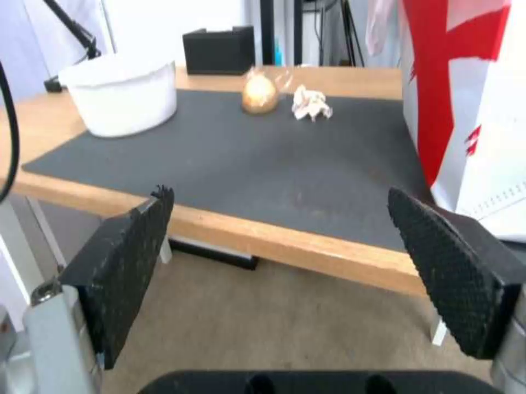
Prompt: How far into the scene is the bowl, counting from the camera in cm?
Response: Somewhere near 48.7 cm.

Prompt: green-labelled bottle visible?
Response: No.

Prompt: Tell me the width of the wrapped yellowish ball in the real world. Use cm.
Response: Probably around 7.5 cm.

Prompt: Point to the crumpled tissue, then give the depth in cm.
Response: (311, 104), 52.5 cm

